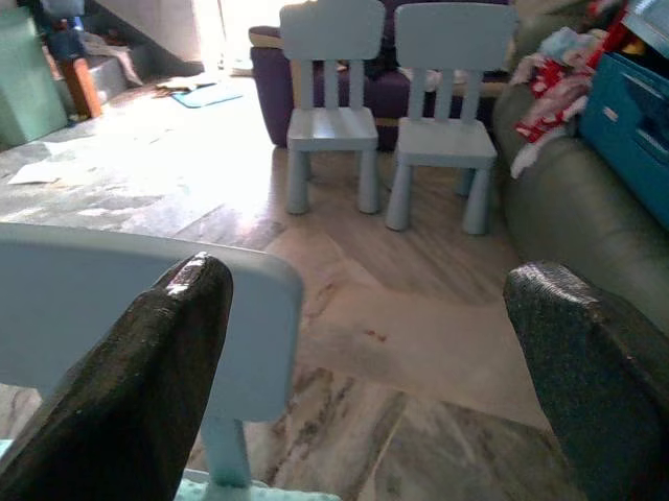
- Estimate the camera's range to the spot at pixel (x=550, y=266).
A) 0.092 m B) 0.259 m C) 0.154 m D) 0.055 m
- A
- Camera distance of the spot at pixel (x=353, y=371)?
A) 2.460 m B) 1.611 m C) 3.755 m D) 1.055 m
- D
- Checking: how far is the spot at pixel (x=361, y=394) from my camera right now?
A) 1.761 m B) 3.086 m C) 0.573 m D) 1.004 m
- D
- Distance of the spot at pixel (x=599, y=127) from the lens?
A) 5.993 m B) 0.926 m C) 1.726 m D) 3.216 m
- B
